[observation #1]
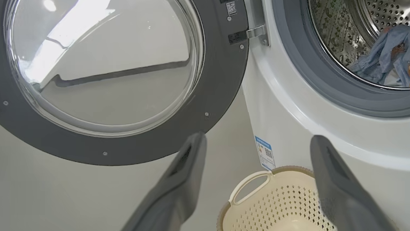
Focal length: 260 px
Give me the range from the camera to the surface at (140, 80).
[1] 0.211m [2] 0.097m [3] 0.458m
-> [3] 0.458m
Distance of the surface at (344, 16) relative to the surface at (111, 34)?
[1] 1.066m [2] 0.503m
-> [2] 0.503m
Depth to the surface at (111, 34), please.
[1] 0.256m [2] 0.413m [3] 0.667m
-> [2] 0.413m
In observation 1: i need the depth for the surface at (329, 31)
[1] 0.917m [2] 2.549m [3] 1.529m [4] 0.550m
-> [4] 0.550m
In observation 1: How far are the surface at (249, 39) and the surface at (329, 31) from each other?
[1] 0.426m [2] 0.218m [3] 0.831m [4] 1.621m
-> [2] 0.218m
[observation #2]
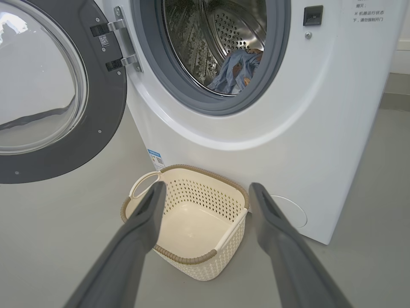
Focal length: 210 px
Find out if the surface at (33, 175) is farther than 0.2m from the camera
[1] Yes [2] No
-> [1] Yes
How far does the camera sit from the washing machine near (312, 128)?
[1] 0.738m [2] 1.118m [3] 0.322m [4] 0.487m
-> [3] 0.322m
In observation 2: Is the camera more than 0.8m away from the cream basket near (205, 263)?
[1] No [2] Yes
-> [1] No
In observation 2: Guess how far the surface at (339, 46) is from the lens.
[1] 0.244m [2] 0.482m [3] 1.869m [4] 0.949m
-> [1] 0.244m
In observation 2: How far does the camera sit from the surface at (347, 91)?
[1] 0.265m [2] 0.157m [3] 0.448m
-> [1] 0.265m
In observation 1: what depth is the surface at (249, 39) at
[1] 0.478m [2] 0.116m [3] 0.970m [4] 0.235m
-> [1] 0.478m
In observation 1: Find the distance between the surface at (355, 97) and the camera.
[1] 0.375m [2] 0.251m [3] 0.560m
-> [1] 0.375m
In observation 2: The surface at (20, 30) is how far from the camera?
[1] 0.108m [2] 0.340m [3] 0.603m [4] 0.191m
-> [2] 0.340m
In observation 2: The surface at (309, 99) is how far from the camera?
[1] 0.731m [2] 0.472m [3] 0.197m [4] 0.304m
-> [4] 0.304m
